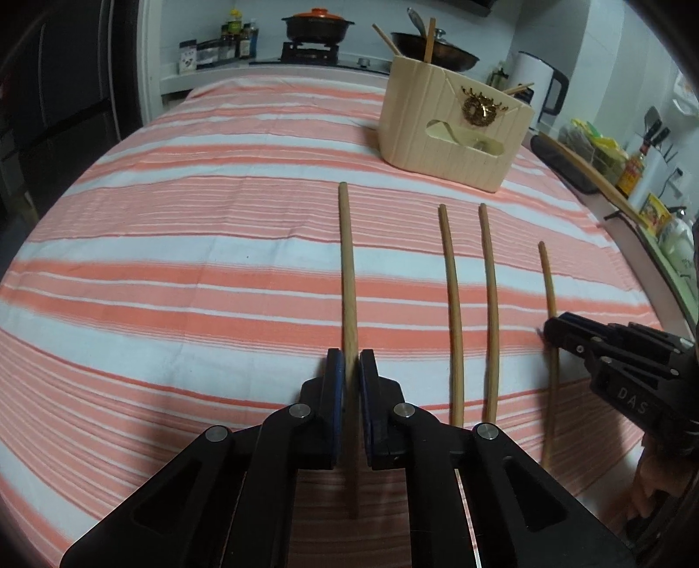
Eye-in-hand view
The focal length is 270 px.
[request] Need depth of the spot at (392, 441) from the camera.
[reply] Approx. 0.068 m.
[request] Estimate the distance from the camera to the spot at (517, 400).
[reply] Approx. 0.123 m.
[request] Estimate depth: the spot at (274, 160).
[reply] Approx. 0.243 m.
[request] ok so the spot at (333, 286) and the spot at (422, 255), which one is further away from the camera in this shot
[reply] The spot at (422, 255).
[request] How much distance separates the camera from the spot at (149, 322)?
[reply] Approx. 0.119 m.
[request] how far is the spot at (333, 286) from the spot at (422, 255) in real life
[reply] Approx. 0.070 m.
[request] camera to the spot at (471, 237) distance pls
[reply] Approx. 0.210 m.
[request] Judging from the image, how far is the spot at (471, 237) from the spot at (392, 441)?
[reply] Approx. 0.191 m.
